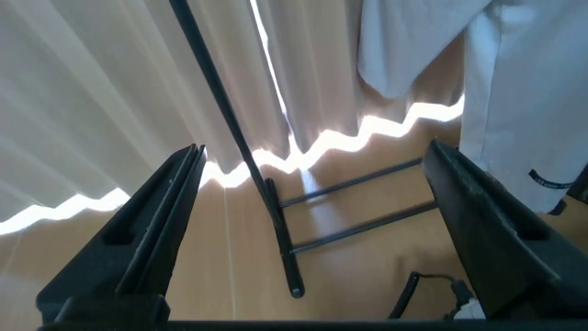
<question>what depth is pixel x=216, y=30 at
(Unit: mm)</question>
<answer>roughly 703 mm</answer>
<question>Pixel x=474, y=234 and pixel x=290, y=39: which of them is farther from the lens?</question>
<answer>pixel x=290, y=39</answer>
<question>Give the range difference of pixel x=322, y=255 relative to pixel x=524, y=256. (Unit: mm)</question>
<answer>roughly 747 mm</answer>
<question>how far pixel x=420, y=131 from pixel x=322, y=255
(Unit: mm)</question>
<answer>roughly 552 mm</answer>
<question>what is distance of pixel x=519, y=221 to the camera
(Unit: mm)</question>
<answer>roughly 112 mm</answer>
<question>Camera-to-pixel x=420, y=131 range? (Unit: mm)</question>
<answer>roughly 1028 mm</answer>
